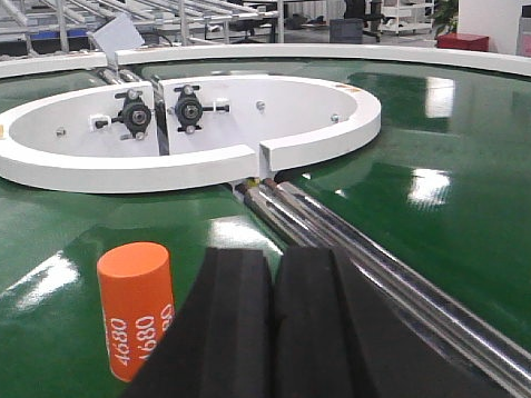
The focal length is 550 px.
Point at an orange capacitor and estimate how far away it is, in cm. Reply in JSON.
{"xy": [133, 270], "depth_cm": 33.7}
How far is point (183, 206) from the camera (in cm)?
61.9
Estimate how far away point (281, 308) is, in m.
0.096
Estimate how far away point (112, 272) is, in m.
0.334
